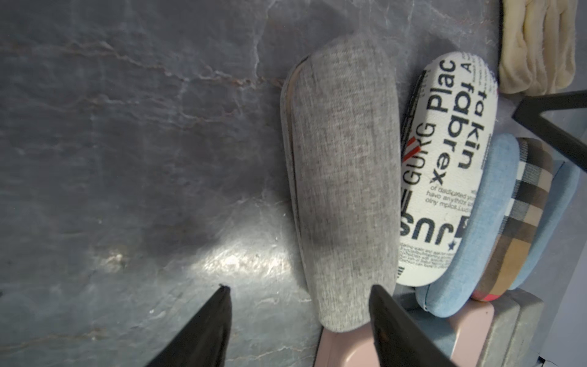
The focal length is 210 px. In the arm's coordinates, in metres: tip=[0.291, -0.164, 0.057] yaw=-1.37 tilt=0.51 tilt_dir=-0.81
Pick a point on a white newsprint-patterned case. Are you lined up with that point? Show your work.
White newsprint-patterned case: at (444, 152)
Going straight down, the gripper lands at: (267, 252)
Gap right in the picture ~ 0.108 m
Gap up in the picture ~ 0.058 m
Picture right, in the arm's axes = (cos(yaw), sin(yaw)) = (cos(-1.37), sin(-1.37)) = (0.199, -0.980)
Picture up, in the arm's axes = (-sin(yaw), cos(yaw)) = (0.980, 0.199)
Move = gap right * picture right + gap up * picture up = 0.108 * (0.199, -0.980) + 0.058 * (0.980, 0.199) = (0.078, -0.094) m
Goal = tip + move = (0.291, -0.164) + (0.078, -0.094) = (0.369, -0.258) m
Length of the move = sqrt(0.078**2 + (-0.094)**2) = 0.122 m
Lined up (within 0.02 m)? 0.122 >= 0.02, so no
